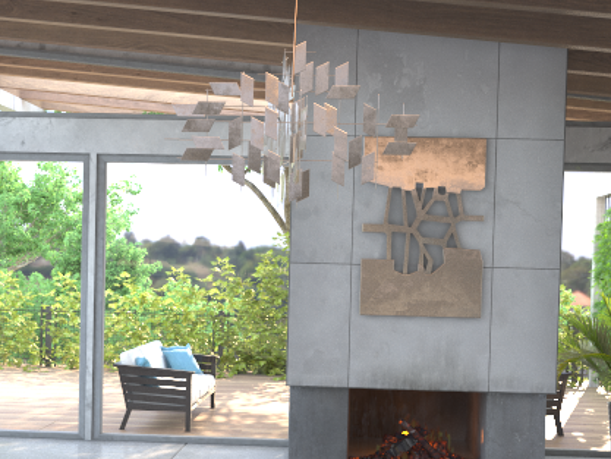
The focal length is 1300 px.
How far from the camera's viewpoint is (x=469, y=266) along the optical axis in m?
9.82

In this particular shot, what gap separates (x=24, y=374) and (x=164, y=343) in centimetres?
137

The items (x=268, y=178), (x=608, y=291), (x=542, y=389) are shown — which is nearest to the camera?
(x=268, y=178)

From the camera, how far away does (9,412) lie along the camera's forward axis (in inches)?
479

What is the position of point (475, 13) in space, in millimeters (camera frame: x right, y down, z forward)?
(1193, -1508, 9295)

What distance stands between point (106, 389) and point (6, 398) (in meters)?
0.96

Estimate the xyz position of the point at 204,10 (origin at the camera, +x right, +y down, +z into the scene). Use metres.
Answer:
(-0.72, -1.55, 9.38)

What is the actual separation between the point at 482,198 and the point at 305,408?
2100 mm

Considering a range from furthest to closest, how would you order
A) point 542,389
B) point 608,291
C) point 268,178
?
point 608,291 → point 542,389 → point 268,178

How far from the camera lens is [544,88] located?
9.87m

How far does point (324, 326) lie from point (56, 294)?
337 centimetres

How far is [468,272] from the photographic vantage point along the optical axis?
982cm

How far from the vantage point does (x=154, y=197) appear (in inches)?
478

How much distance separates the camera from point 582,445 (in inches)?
469

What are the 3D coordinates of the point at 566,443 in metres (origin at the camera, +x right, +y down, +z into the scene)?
(2.40, 1.97, 11.91)

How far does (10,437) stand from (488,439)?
15.4 ft

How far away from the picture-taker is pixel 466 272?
9.82m

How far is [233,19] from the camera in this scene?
10.5m

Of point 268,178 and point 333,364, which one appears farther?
point 333,364

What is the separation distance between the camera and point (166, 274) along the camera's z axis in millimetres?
12126

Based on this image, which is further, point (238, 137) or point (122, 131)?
point (122, 131)

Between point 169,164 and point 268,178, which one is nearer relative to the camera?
point 268,178

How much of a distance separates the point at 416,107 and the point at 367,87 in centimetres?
41
